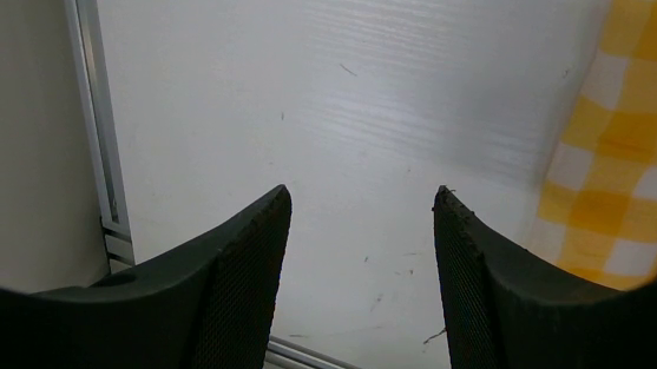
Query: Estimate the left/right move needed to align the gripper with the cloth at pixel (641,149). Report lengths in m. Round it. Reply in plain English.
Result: Compared with the fingertips, the cloth at pixel (641,149) sits off to the side by 0.13 m to the right.
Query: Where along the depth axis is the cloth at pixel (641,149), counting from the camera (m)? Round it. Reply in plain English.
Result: The depth of the cloth at pixel (641,149) is 0.23 m.
